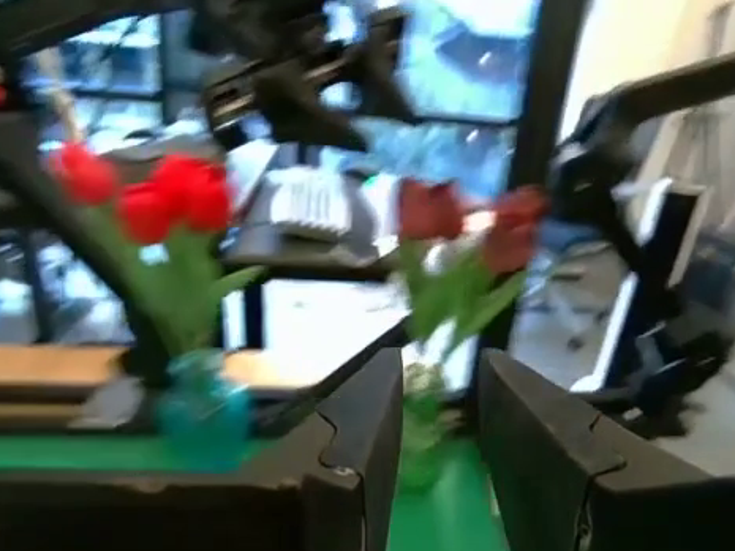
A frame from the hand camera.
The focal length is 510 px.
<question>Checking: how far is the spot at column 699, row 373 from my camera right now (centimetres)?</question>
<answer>around 57.2 centimetres</answer>
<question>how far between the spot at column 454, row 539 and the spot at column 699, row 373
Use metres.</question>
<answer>around 0.346 metres</answer>
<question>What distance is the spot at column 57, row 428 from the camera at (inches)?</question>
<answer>around 22.7 inches</answer>
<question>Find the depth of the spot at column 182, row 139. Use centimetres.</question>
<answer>around 103.5 centimetres</answer>
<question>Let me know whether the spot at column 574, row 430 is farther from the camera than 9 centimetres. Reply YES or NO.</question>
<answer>NO</answer>
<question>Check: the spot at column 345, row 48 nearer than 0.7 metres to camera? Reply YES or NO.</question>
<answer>YES</answer>
